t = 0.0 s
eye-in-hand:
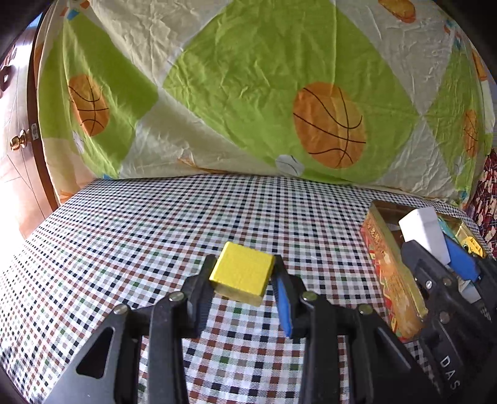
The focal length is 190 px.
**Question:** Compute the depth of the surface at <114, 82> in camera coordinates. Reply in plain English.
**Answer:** The range from the camera to the surface at <114, 82> is 25.1cm.

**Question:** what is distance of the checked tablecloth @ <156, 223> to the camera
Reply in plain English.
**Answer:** From where the picture was taken, the checked tablecloth @ <156, 223> is about 25.8cm away.

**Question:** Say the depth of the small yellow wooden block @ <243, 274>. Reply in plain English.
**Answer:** From where the picture was taken, the small yellow wooden block @ <243, 274> is about 9.2cm away.

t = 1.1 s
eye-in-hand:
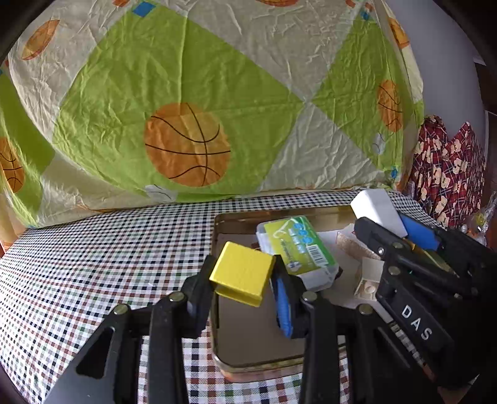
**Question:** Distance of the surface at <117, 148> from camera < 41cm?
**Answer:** yes

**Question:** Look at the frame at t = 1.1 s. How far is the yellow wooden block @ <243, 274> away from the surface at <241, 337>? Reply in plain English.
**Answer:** A straight line from the yellow wooden block @ <243, 274> to the surface at <241, 337> would be 9.6cm long.

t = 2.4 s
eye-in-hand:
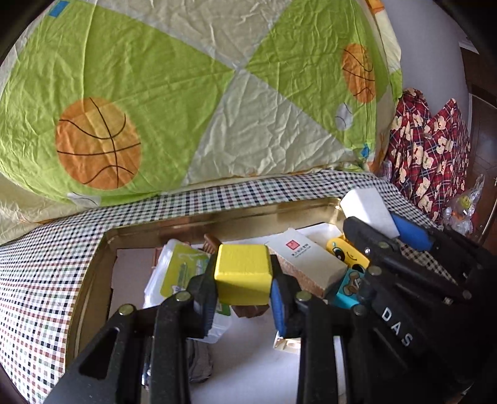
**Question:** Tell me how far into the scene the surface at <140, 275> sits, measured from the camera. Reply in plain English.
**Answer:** The camera sees the surface at <140, 275> at a depth of 17.3cm.

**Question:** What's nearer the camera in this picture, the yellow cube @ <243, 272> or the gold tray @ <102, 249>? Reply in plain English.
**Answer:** Of the two, the yellow cube @ <243, 272> and the gold tray @ <102, 249>, the one nearest the camera is the yellow cube.

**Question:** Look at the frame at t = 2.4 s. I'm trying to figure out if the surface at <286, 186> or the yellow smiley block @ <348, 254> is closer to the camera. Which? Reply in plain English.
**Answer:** Of the yellow smiley block @ <348, 254> and the surface at <286, 186>, the one nearer the lens is the yellow smiley block @ <348, 254>.

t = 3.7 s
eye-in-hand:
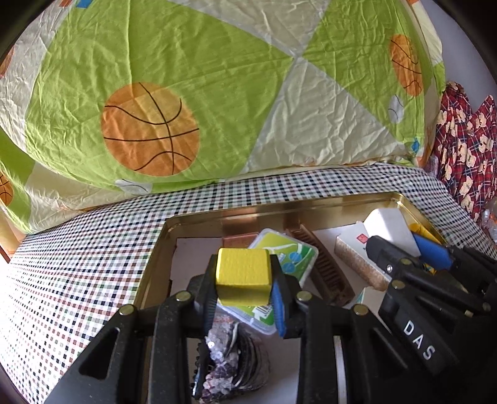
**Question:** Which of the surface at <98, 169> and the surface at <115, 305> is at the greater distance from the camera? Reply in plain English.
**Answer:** Comparing the surface at <115, 305> and the surface at <98, 169>, the more distant object is the surface at <98, 169>.

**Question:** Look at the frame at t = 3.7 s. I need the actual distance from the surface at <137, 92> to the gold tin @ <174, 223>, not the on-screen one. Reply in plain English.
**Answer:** Going straight from the surface at <137, 92> to the gold tin @ <174, 223> covers 19.8cm.

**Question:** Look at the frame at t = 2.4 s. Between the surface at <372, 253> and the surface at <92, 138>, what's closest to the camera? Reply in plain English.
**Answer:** Comparing how far the surface at <372, 253> and the surface at <92, 138> are from the camera, the nearer is the surface at <372, 253>.

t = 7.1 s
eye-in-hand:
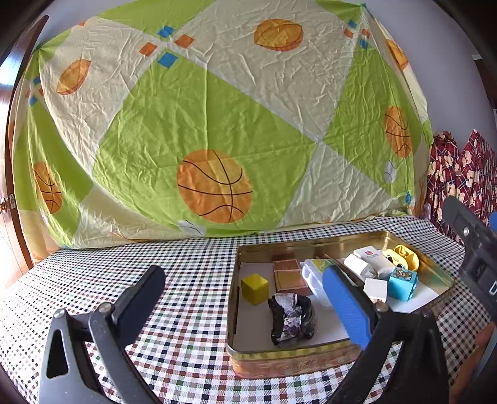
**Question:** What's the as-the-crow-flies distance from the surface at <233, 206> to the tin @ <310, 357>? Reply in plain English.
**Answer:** The actual distance between the surface at <233, 206> and the tin @ <310, 357> is close to 32.3cm.

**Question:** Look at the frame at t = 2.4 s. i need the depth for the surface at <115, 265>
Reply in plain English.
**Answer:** From the lens, the surface at <115, 265> is about 17.6cm away.

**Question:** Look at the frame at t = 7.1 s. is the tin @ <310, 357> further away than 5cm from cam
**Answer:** yes

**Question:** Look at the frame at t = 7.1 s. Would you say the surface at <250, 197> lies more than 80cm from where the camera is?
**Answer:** no

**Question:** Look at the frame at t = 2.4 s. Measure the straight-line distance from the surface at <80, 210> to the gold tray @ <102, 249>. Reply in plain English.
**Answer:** The surface at <80, 210> and the gold tray @ <102, 249> sit about 21.7cm from each other.

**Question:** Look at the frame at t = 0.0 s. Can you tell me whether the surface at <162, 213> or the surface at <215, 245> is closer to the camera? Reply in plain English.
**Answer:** Comparing how far the surface at <162, 213> and the surface at <215, 245> are from the camera, the nearer is the surface at <215, 245>.

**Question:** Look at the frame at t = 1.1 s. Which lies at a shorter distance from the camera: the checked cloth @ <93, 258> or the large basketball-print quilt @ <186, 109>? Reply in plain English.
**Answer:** Looking at the checked cloth @ <93, 258> and the large basketball-print quilt @ <186, 109>, the camera sits closer to the checked cloth.

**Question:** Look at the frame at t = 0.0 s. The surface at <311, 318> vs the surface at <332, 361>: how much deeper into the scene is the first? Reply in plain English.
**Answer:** The offset in depth of the surface at <311, 318> relative to the surface at <332, 361> is 2.2cm.

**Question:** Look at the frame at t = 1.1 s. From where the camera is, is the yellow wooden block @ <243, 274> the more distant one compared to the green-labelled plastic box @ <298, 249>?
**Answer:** no

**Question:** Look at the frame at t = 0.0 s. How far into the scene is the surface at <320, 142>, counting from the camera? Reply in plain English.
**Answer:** The camera sees the surface at <320, 142> at a depth of 30.4cm.

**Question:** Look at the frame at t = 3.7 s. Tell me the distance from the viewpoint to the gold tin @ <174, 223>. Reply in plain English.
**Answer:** The gold tin @ <174, 223> sits 18.8cm from the camera.

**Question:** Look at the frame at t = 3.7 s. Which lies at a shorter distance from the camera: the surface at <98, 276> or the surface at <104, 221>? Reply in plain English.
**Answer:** Between the surface at <104, 221> and the surface at <98, 276>, the nearer to the camera turns out to be the surface at <98, 276>.

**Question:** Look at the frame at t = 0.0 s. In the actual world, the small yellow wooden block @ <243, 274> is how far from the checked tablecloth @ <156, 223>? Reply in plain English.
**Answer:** A straight line from the small yellow wooden block @ <243, 274> to the checked tablecloth @ <156, 223> would be 21.0cm long.

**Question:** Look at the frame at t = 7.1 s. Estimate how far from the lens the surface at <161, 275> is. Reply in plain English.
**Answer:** The surface at <161, 275> lies at roughly 9.6cm from the camera.

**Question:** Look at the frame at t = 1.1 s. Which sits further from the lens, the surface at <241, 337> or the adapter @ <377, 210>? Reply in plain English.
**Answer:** Between the adapter @ <377, 210> and the surface at <241, 337>, the more distant from the lens is the surface at <241, 337>.

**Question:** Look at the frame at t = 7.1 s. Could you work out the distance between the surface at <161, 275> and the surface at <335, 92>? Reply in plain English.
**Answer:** Going straight from the surface at <161, 275> to the surface at <335, 92> covers 49.5cm.

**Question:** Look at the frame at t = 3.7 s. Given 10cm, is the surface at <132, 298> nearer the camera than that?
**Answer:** no

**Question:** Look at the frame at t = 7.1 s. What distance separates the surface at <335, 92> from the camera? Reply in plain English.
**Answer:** Along the camera's viewing axis, the surface at <335, 92> is 35.4cm out.

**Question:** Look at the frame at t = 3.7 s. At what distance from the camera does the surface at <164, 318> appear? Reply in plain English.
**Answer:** The distance between the lens and the surface at <164, 318> is 6.1cm.

